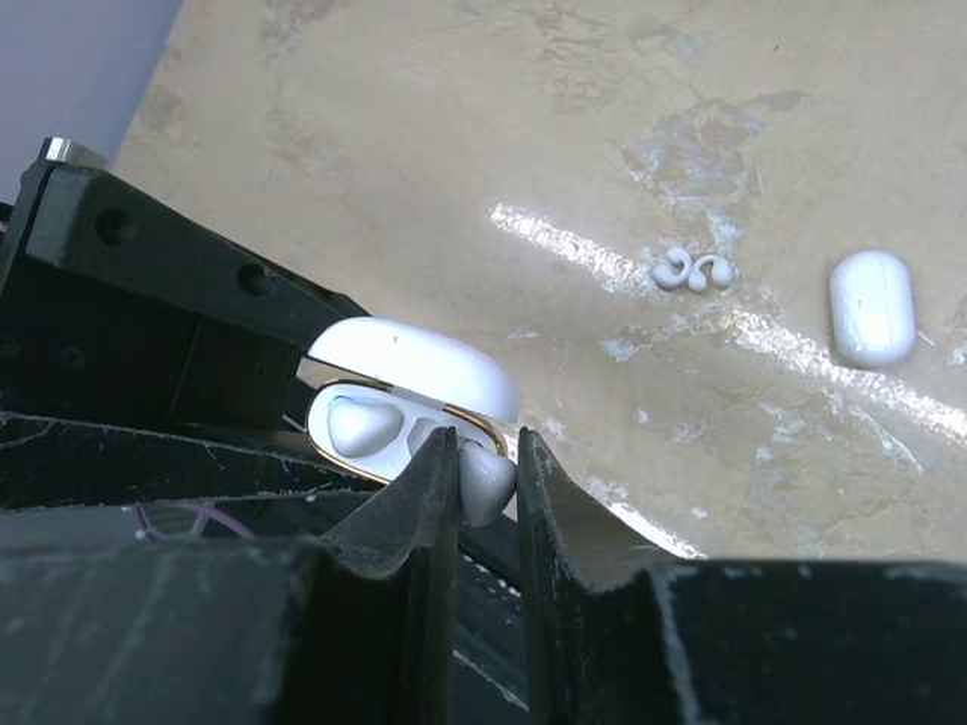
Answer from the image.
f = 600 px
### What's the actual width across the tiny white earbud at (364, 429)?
roughly 0.018 meters

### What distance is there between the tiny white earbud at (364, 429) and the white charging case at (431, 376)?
roughly 0.025 meters

